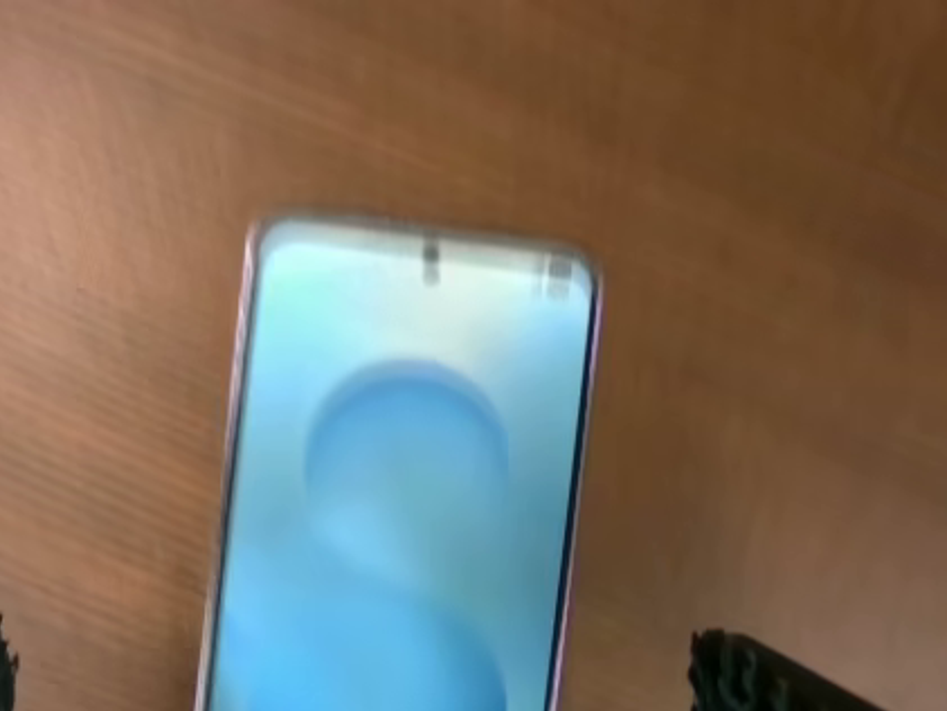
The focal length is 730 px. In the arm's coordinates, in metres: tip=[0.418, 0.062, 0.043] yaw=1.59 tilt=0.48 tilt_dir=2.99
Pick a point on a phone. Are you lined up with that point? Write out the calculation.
Phone: pixel (421, 327)
Going straight down, the gripper lands at: (339, 582)
Gap right in the picture ≈ 0.016 m
Gap up in the picture ≈ 0.051 m
Picture right, in the arm's axes = (cos(yaw), sin(yaw)) = (cos(1.59), sin(1.59)) = (-0.019, 1.000)
Picture up, in the arm's axes = (-sin(yaw), cos(yaw)) = (-1.000, -0.019)
Move = gap right · picture right + gap up · picture up = 0.016 · (-0.019, 1.000) + 0.051 · (-1.000, -0.019) = (-0.051, 0.015) m
New position = tip + move = (0.418, 0.062) + (-0.051, 0.015) = (0.367, 0.077) m
Length of the move = √((-0.051)² + 0.015²) = 0.053 m
Lined up (within 0.02 m)? 0.053 ≥ 0.02, so no
